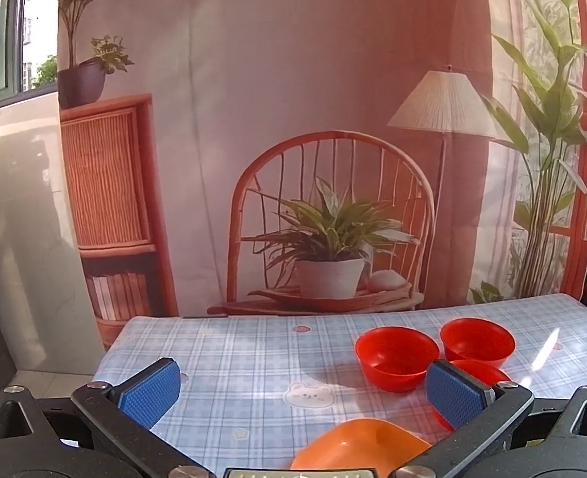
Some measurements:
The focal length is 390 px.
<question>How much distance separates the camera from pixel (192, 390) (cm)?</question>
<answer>Seen from the camera, pixel (192, 390) lies at a depth of 49.4 centimetres.</answer>
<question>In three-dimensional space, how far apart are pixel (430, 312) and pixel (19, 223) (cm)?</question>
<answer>Measured in 3D, the distance from pixel (430, 312) to pixel (19, 223) is 123.9 centimetres.</answer>
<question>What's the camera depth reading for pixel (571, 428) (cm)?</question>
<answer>Looking through the camera, pixel (571, 428) is about 5.7 centimetres away.</answer>
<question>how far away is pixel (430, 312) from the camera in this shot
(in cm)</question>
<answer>The z-distance from the camera to pixel (430, 312) is 69.0 centimetres.</answer>
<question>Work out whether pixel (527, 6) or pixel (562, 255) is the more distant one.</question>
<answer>Between pixel (562, 255) and pixel (527, 6), the one that lies farther from the camera is pixel (562, 255).</answer>
